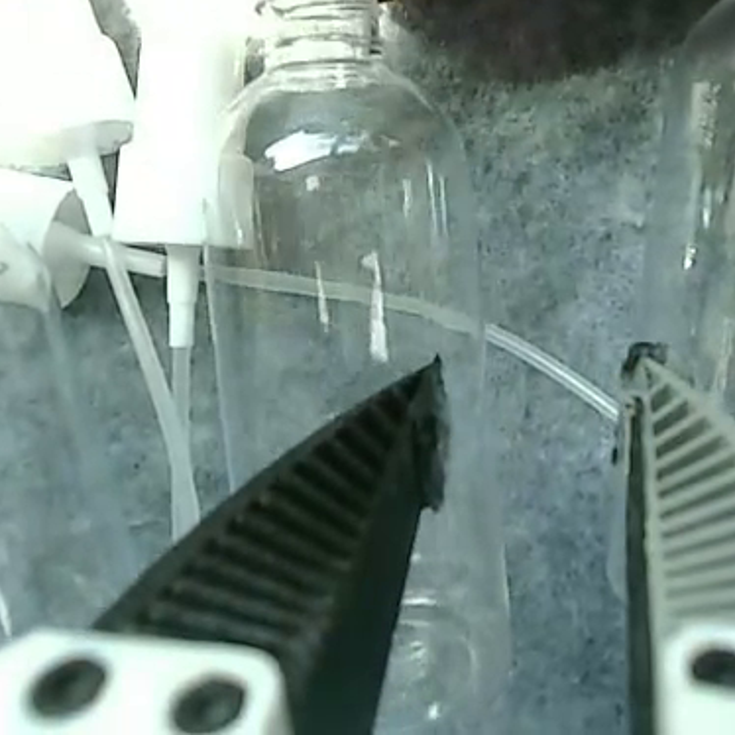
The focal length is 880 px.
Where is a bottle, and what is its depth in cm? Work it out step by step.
Location: (342, 287)
Edge pixels: (218, 365), (482, 342)
Apparent size = √((482 - 218)² + (365 - 342)²) = 265 px
Physical size ≈ 5.0 cm
Distance from the camera = focal length · physical size / apparent size = 880 · 5.0 / 265 = 16.6 cm
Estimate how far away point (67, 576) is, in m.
0.171
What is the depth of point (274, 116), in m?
0.158
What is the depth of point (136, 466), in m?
0.169
